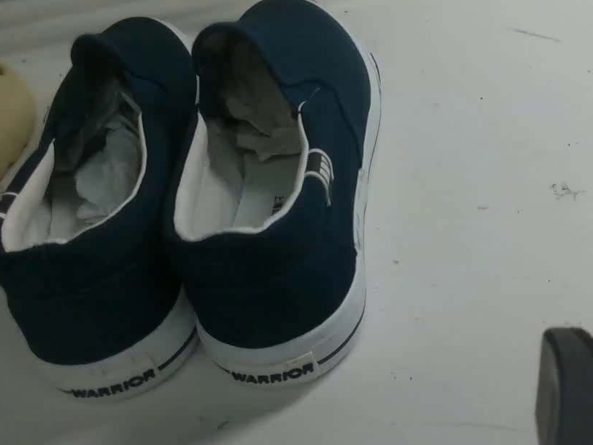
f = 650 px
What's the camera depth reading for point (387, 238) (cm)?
31.2 cm
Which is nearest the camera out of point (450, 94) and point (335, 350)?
point (335, 350)
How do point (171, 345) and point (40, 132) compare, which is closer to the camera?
point (171, 345)
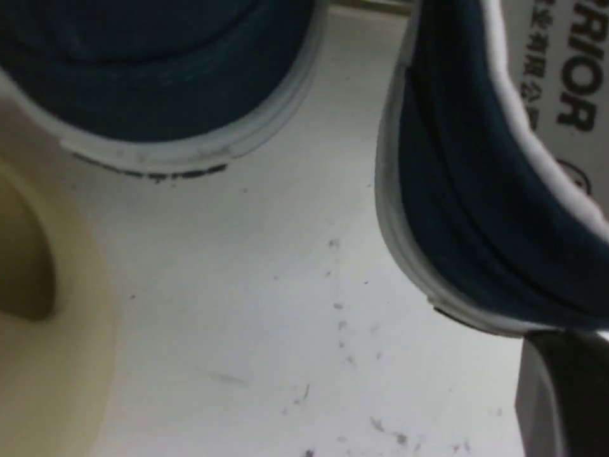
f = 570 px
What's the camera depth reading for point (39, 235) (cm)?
18.9 cm
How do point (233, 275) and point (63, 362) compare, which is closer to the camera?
point (63, 362)
